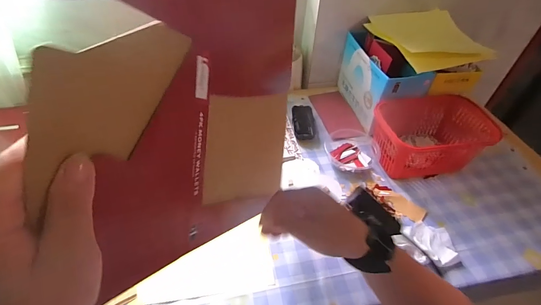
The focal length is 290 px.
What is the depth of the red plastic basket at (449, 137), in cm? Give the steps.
Endpoints: (373, 141), (501, 129)
Physical span ≈ 27.8 cm
Span in pixels = √((501 − 373)² + (141 − 129)²) = 129 px
Distance = focal length × physical span / span in pixels = 290 × 27.8 / 129 = 62.5 cm
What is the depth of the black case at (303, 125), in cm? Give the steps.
Endpoints: (300, 105), (306, 140)
Physical span ≈ 8.7 cm
Span in pixels = √((306 − 300)² + (140 − 105)²) = 36 px
Distance = focal length × physical span / span in pixels = 290 × 8.7 / 36 = 70.1 cm
